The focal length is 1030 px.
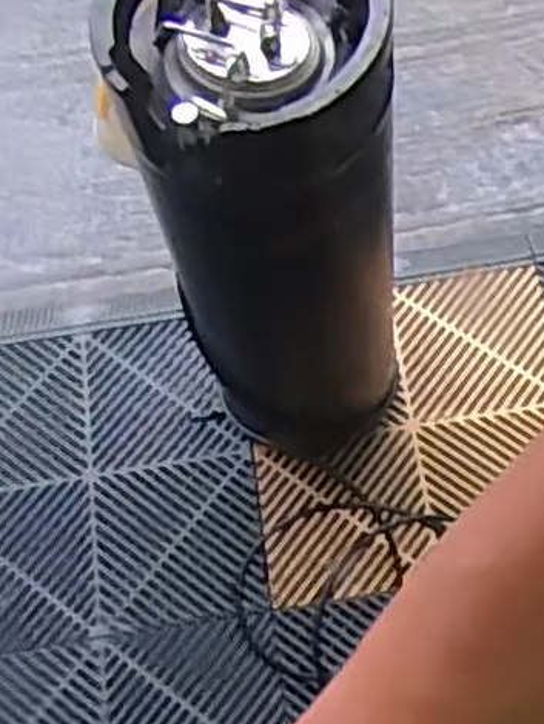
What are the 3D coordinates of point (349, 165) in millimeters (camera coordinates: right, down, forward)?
(59, -146, 773)

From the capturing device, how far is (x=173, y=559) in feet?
3.887

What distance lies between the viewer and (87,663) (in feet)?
3.792

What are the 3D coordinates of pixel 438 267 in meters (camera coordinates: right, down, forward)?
(0.212, -0.119, 1.295)

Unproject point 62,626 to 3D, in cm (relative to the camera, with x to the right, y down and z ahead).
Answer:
(-23.4, 29.8, 117.1)

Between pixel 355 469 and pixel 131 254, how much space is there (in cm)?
43.8

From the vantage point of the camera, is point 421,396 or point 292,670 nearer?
point 292,670

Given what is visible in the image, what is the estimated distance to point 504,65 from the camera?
57.94 inches

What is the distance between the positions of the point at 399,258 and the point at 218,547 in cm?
43.1

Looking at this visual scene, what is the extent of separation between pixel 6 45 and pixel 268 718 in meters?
1.133

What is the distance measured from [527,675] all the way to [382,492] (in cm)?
89.6

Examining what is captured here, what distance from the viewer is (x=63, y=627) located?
117.0 centimetres

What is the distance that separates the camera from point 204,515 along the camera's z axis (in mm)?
1206

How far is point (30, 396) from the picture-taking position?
131.1cm

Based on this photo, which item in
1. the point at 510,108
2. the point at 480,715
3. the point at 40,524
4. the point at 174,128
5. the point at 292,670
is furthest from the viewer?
the point at 510,108

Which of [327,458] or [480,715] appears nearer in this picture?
[480,715]

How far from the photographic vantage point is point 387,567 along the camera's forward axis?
3.773 ft

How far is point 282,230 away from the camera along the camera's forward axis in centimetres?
84.3

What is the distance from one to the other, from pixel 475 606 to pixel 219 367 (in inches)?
31.37

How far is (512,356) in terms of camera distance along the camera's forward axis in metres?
1.226

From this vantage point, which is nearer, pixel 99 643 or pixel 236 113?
pixel 236 113

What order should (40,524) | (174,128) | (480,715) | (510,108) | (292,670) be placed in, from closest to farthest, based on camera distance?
(480,715)
(174,128)
(292,670)
(40,524)
(510,108)

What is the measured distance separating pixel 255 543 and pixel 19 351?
0.404 metres
